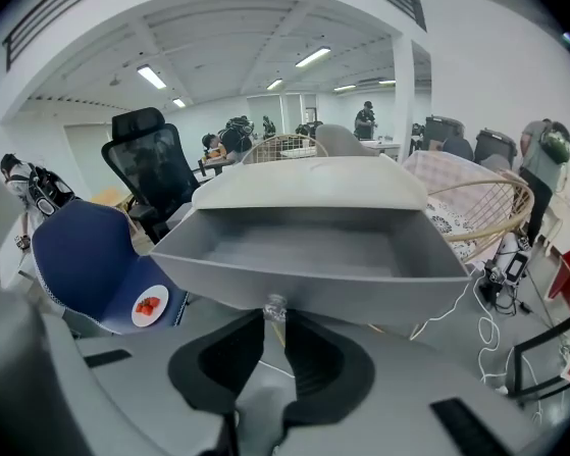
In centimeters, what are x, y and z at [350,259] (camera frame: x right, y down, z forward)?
(6.3, 3.0, 14.0)

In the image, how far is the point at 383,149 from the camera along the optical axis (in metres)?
2.033

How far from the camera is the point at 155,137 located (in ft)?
2.361

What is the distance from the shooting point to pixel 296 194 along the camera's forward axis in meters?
0.136

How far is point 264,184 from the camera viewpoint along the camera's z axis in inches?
6.26

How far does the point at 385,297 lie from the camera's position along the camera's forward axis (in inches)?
3.23

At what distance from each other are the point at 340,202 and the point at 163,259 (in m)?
0.160

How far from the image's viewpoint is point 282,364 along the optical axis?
0.534m

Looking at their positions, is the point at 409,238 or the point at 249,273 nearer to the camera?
the point at 249,273

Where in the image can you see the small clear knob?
(275, 305)

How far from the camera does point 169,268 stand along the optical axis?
11.8 cm

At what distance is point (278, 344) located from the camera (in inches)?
24.29

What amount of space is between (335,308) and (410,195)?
0.392 ft

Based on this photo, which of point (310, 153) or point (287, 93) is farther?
point (287, 93)

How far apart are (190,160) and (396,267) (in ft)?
21.947

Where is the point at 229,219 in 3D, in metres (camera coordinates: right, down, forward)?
(-0.074, -0.011, 0.199)

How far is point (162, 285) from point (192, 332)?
55.8cm

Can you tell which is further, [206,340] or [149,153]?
[149,153]
